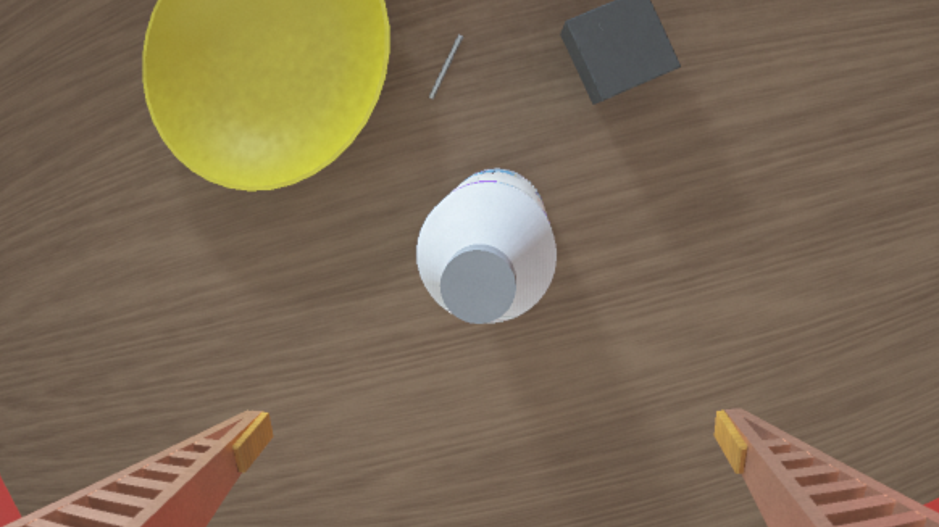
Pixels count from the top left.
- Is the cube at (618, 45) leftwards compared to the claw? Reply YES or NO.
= NO
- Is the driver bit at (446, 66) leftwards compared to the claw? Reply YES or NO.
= YES
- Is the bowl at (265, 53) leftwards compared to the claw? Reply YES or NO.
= YES
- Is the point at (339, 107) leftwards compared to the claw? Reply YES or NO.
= YES
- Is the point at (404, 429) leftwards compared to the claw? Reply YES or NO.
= YES
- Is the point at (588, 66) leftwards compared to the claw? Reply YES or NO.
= NO
